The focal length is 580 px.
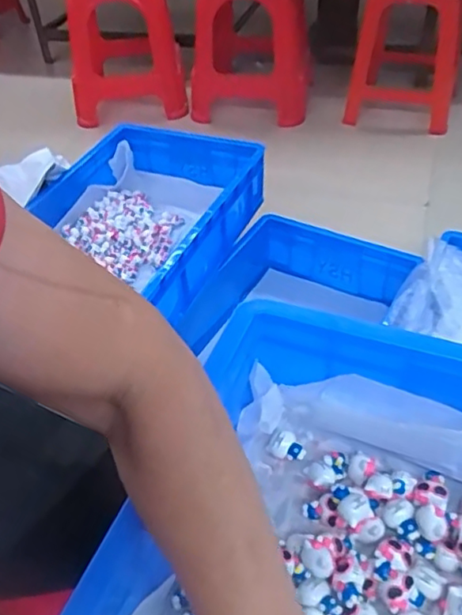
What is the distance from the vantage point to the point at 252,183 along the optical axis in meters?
1.451

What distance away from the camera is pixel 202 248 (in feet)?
4.161

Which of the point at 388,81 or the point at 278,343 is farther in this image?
the point at 388,81

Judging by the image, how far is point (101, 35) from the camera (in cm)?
236.6

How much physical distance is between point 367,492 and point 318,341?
12.9 centimetres

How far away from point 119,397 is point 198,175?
1299mm

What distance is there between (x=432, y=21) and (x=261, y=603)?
2442 millimetres

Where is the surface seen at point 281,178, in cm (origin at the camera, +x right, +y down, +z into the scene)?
(15.3, -39.4, 179.0)

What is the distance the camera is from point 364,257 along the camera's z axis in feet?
4.527

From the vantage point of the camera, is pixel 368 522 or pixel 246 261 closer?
pixel 368 522

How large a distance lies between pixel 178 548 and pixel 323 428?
24.9 cm

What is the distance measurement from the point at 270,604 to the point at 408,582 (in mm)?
163

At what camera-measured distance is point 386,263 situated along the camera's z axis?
135.6 cm

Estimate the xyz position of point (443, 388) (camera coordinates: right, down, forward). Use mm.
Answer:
(170, 65, 467)

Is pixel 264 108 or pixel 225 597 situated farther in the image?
pixel 264 108

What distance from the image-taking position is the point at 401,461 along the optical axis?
0.498 metres

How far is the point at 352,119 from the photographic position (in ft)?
7.370

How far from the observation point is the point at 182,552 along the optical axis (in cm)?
30.3

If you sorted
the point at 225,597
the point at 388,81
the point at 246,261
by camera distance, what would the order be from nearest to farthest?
the point at 225,597
the point at 246,261
the point at 388,81

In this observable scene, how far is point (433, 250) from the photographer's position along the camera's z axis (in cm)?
128.4

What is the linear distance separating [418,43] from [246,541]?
2.439 metres

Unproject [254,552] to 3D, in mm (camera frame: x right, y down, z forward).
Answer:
(12, 129, 302)

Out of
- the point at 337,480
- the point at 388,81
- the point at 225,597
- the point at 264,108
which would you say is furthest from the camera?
the point at 388,81
